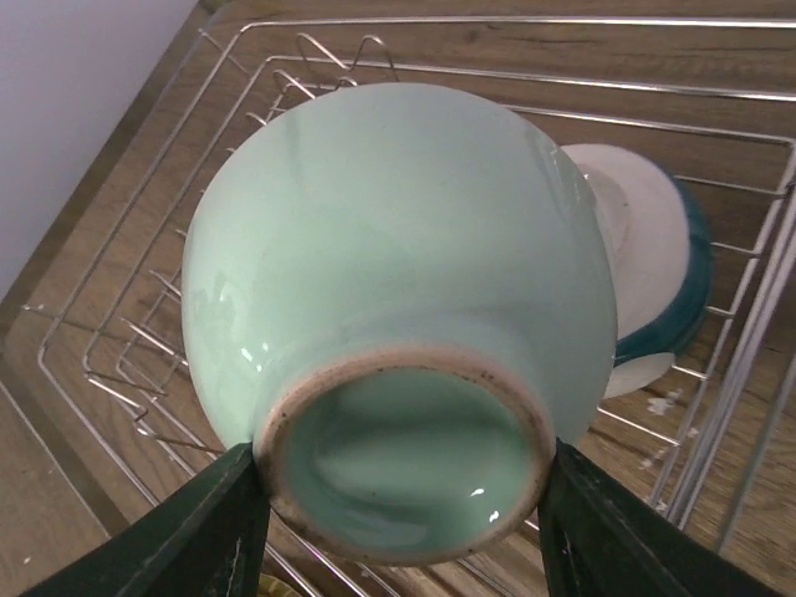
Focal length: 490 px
Confirm or deny: the pale mint ceramic bowl at (399, 307) is wider than 20 cm.
=> nope
Which has the larger depth value, the pale mint ceramic bowl at (399, 307) or the dish rack?
=> Farther: the dish rack
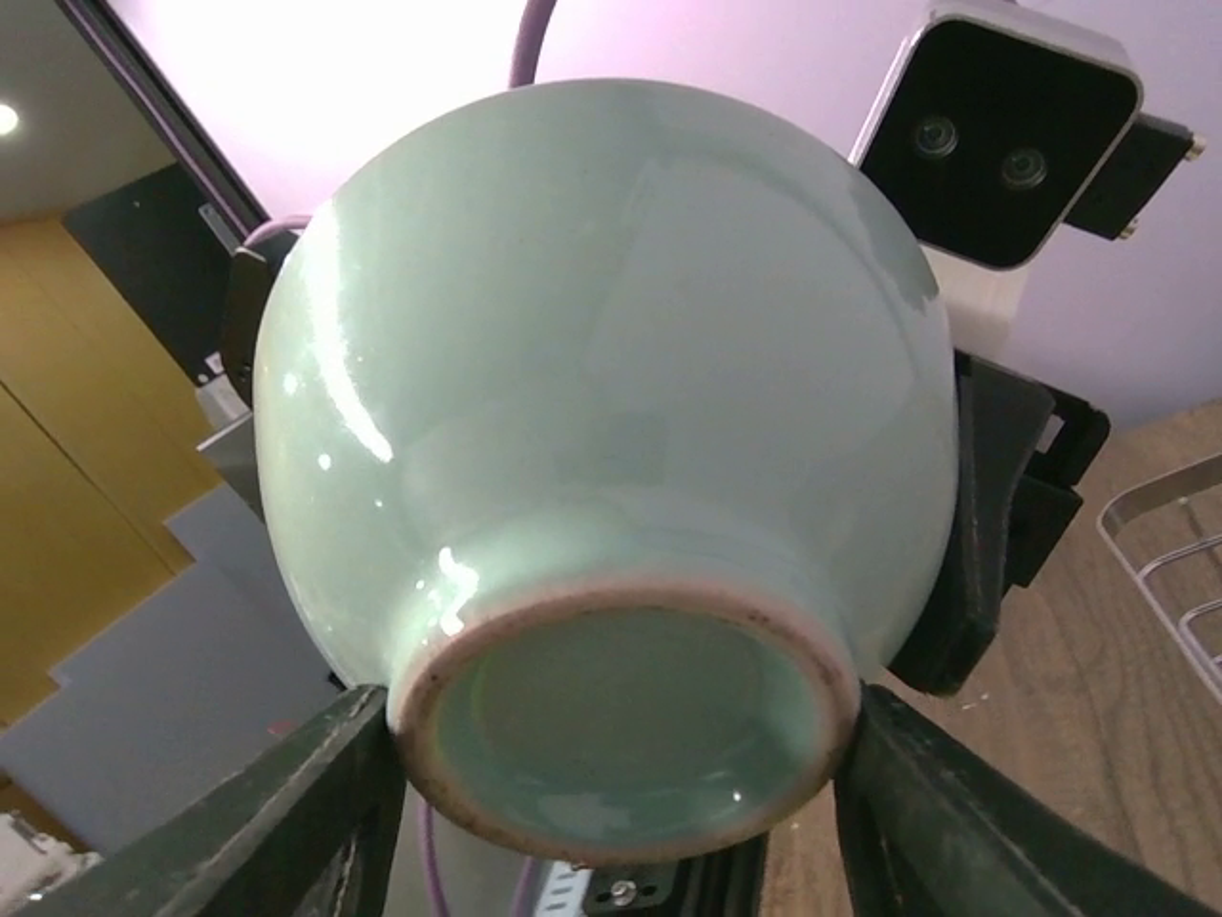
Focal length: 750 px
Confirm or deny: the mug at (604, 373) is wider than 19 cm.
=> nope
Which has the larger depth value, the dish rack or the mug at (604, 373)?
=> Farther: the dish rack
